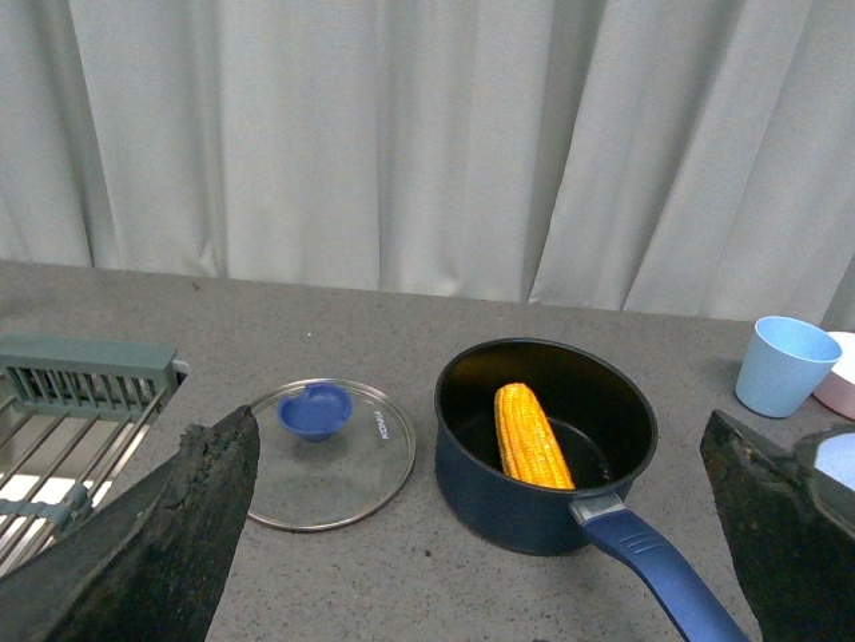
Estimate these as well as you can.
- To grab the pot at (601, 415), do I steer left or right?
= right
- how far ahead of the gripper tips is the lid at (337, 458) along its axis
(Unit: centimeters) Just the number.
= 27.2
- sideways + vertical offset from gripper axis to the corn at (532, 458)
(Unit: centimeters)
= 6.9 right and 21.4 down
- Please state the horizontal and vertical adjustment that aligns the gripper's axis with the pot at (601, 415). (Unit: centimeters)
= 14.8 right and 24.0 down
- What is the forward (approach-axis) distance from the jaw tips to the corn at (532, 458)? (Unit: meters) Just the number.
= 0.216
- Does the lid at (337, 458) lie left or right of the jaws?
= left
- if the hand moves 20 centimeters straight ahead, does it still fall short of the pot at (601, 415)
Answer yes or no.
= yes
